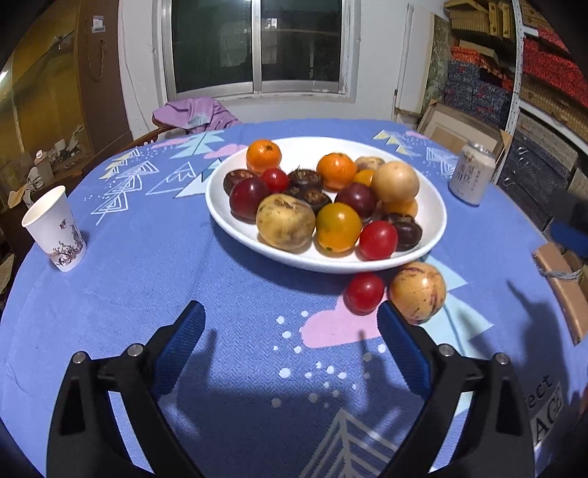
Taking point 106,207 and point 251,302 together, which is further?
point 106,207

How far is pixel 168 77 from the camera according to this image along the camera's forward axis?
94.0 cm

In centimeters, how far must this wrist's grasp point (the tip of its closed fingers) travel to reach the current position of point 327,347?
4.2

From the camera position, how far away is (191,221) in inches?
8.96

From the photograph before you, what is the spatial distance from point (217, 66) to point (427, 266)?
1.471 meters

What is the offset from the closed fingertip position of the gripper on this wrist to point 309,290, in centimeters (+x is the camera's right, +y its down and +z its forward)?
(1.5, 0.2, 3.8)

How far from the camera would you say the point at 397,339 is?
8.6cm

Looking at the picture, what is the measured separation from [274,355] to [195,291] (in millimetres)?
79

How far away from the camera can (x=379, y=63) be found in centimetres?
97.2

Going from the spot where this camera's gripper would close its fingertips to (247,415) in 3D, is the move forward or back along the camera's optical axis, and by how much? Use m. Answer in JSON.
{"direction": "back", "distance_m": 0.029}

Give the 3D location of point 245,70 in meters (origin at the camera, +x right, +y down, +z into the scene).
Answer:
(-0.268, -1.027, 1.041)

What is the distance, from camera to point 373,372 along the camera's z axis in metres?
0.121

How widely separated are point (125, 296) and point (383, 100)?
5.135 feet

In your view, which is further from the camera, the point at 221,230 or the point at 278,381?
the point at 221,230

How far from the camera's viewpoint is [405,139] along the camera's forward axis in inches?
17.35

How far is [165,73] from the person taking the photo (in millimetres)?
911

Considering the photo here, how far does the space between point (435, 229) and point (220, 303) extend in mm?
192

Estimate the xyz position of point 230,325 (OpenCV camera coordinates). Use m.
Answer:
(-0.042, 0.057, 0.145)

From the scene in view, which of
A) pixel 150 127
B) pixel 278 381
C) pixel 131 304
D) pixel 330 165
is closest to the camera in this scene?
pixel 278 381

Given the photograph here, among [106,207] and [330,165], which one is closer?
[330,165]

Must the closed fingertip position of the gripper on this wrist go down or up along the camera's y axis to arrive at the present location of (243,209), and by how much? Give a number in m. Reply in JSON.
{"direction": "up", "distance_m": 0.064}

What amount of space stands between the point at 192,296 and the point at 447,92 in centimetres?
177.1

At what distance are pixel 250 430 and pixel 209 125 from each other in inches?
40.53

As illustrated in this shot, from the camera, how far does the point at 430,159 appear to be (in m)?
0.376

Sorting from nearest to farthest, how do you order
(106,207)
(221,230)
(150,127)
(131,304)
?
1. (131,304)
2. (221,230)
3. (106,207)
4. (150,127)

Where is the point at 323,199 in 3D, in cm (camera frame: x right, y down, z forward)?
(3.0, -4.0, 20.5)

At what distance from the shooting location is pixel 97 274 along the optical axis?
0.552 ft
